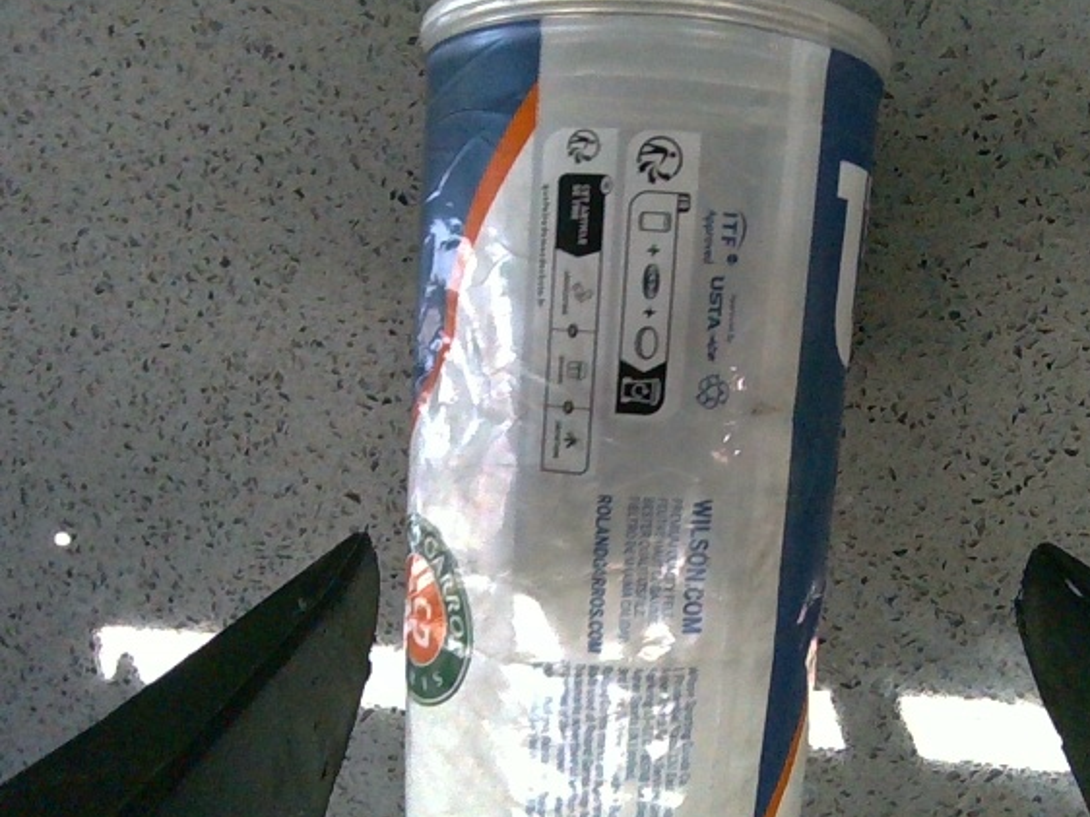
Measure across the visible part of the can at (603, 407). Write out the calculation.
Actual span ≈ 5.9 cm
Edge pixels: (415, 403), (840, 414)
Span in pixels = √((840 - 415)² + (414 - 403)²) = 425 px
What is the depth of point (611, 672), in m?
0.10
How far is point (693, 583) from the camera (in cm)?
10.0
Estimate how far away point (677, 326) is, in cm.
9.5
